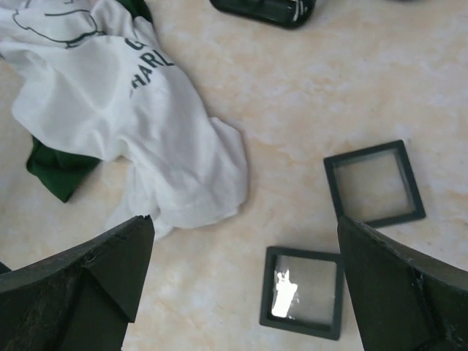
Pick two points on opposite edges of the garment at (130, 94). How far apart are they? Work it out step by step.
Physical span ≈ 16.7 cm
Endpoints: (61, 150), (172, 61)
Span in pixels = √((172 − 61)² + (150 − 61)²) = 142 px
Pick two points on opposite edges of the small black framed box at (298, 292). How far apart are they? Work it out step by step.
Physical span ≈ 6.9 cm
Endpoints: (262, 288), (342, 297)
Span in pixels = √((342 − 262)² + (297 − 288)²) = 81 px
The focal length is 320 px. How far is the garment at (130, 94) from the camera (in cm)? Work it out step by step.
Depth = focal length × physical span ÷ span in pixels = 320 × 16.7 ÷ 142 = 37.6 cm
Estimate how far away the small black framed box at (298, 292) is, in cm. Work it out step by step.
Depth = focal length × physical span ÷ span in pixels = 320 × 6.9 ÷ 81 = 27.3 cm
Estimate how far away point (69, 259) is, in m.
0.09
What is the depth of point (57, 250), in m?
0.39
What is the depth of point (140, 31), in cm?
38.3
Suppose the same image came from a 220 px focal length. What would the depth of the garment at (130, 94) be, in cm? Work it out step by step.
Depth = focal length × physical span ÷ span in pixels = 220 × 16.7 ÷ 142 = 25.9 cm
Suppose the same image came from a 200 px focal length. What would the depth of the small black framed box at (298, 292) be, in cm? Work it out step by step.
Depth = focal length × physical span ÷ span in pixels = 200 × 6.9 ÷ 81 = 17.0 cm
